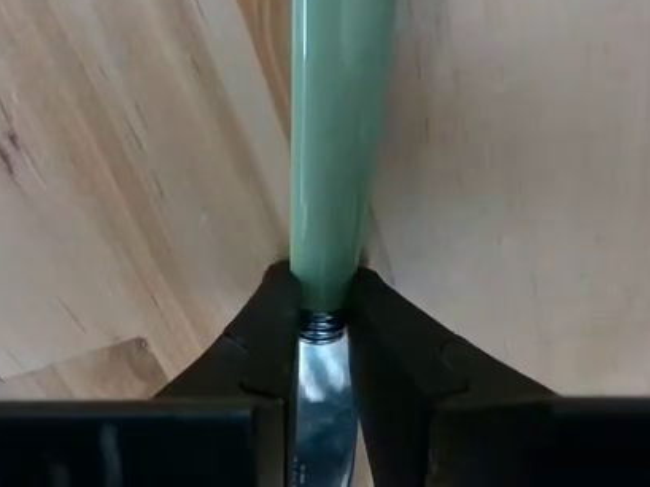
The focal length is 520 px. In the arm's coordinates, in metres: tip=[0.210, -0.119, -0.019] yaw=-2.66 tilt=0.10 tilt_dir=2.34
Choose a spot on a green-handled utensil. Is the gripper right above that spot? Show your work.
Green-handled utensil: at (332, 104)
Where the gripper would land: (325, 294)
Error right in the image ≈ -0.002 m
Error up in the image ≈ 0.044 m
Image right, in the arm's axes = (cos(yaw), sin(yaw)) = (cos(-2.66), sin(-2.66)) = (-0.886, -0.463)
Image up, in the arm's axes = (-sin(yaw), cos(yaw)) = (0.463, -0.886)
Move = error right × image right + error up × image up = -0.002 × (-0.886, -0.463) + 0.044 × (0.463, -0.886) = (0.022, -0.038) m
New position = tip + move = (0.210, -0.119) + (0.022, -0.038) = (0.232, -0.157) m
Distance to move = √(0.022² + (-0.038)²) = 0.044 m
Lined up (within 0.02 m)? 0.044 ≥ 0.02, so no
